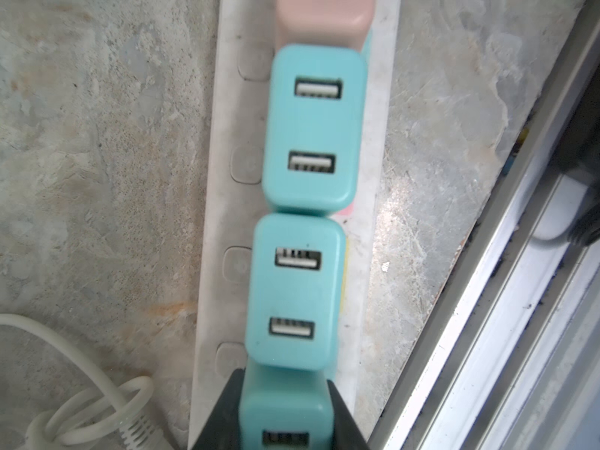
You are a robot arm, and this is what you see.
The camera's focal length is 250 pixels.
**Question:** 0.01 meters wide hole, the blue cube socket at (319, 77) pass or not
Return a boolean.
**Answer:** false

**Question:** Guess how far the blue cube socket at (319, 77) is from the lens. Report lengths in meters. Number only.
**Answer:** 0.066

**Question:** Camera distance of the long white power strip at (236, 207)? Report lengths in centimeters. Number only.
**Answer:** 11.3

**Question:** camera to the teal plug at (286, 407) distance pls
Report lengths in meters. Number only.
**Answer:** 0.062

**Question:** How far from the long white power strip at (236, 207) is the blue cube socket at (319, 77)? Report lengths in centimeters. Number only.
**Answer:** 6.1

